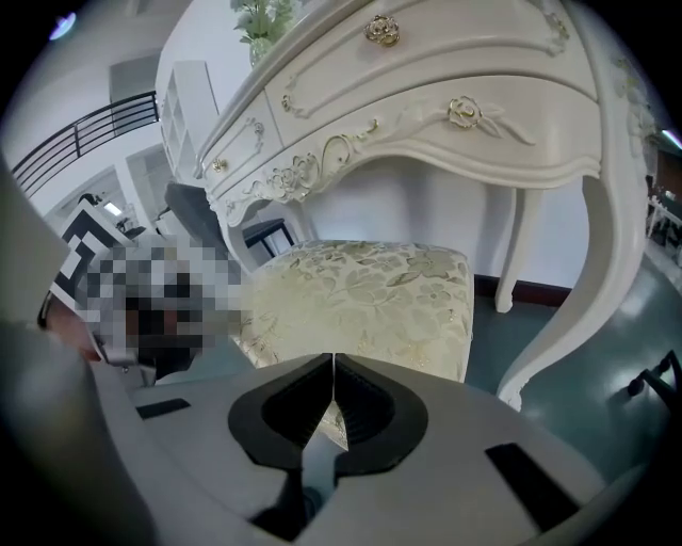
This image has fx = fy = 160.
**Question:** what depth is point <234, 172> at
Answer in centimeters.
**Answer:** 30.0 centimeters

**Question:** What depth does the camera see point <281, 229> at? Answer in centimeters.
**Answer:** 97.4 centimeters

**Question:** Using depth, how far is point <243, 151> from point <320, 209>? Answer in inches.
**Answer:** 21.0 inches

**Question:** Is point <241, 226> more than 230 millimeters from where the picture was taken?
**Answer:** yes

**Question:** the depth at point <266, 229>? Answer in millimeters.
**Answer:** 795 millimeters

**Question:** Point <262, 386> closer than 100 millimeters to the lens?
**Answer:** yes

